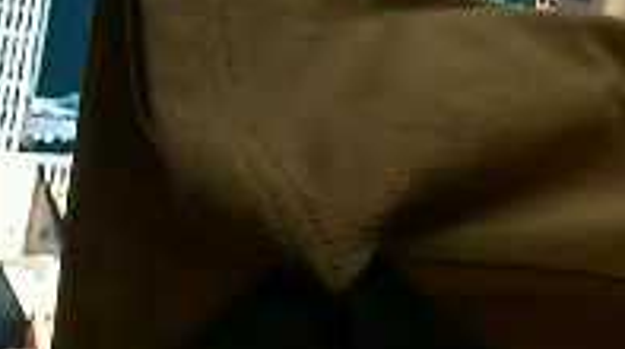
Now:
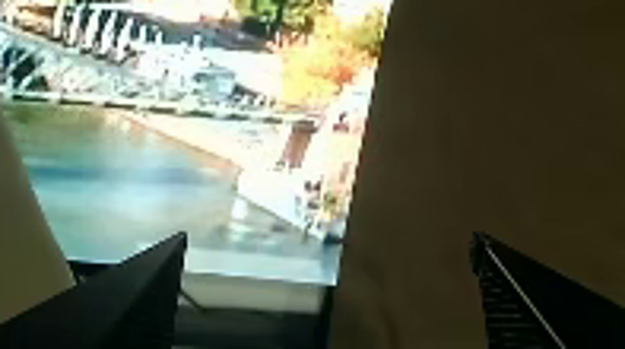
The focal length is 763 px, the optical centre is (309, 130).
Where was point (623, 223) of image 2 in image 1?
out of view
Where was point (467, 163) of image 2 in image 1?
out of view
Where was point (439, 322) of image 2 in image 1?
out of view
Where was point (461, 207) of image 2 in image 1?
out of view
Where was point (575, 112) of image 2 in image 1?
out of view
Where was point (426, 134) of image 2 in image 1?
out of view
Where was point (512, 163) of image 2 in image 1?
out of view
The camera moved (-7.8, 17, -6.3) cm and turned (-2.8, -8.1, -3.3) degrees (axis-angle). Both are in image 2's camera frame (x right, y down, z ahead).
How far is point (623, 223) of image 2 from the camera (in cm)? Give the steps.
In image 1: out of view, so can't triangulate
Depth by eye ≈ 35.1 cm
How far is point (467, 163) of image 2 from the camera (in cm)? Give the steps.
In image 1: out of view, so can't triangulate
Depth by eye ≈ 32.4 cm
